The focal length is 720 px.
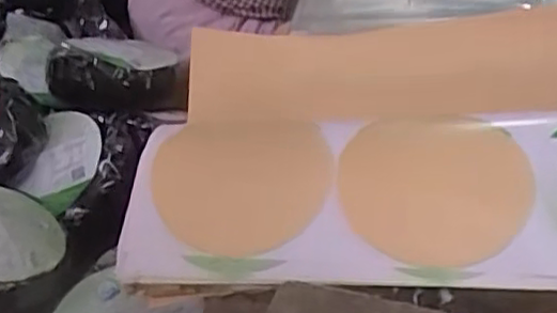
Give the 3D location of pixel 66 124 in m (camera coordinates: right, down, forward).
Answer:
(-0.244, -0.037, 0.827)

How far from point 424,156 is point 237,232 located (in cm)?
18.7

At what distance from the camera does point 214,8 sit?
0.993m

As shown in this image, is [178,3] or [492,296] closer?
[492,296]

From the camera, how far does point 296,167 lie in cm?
63.7

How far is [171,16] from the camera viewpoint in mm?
1020

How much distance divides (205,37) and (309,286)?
1.366 feet

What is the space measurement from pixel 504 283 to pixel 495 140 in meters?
0.128

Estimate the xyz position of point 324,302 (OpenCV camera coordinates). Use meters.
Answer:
(0.033, 0.105, 0.527)

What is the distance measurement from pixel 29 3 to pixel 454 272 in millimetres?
817

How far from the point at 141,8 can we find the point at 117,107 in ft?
0.768

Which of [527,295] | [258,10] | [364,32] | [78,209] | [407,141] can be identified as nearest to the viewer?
[527,295]

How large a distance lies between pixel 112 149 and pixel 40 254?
0.553 ft

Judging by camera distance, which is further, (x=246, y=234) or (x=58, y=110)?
(x=58, y=110)

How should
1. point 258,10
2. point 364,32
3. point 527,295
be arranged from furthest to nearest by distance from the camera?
point 258,10 > point 364,32 > point 527,295

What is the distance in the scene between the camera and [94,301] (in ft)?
2.206

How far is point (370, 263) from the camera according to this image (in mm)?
553

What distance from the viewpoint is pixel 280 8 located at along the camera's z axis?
3.196ft

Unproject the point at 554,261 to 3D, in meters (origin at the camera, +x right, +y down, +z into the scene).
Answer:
(0.202, 0.076, 0.536)

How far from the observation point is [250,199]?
66.1 cm

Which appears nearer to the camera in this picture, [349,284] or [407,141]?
[349,284]

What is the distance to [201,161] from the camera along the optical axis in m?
0.666

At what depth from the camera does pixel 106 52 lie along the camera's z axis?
2.899ft
